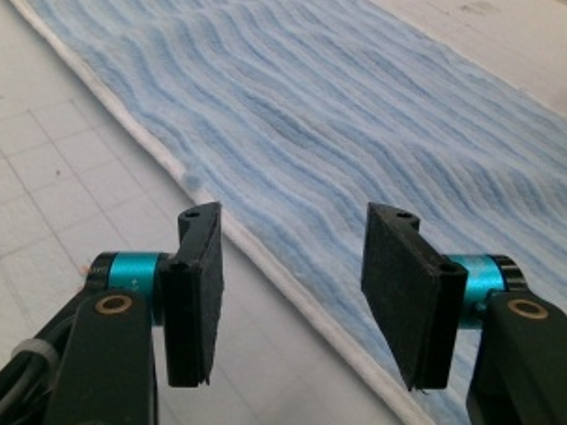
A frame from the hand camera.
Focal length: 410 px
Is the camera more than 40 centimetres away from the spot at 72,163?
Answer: no
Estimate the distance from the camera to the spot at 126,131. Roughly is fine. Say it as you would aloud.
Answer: nineteen centimetres
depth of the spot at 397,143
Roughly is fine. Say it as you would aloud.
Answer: twenty-four centimetres
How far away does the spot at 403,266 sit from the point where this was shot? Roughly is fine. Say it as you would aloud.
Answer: nine centimetres
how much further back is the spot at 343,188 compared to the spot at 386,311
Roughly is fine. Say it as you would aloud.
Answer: eleven centimetres
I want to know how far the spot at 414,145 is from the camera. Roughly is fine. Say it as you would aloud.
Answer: twenty-four centimetres
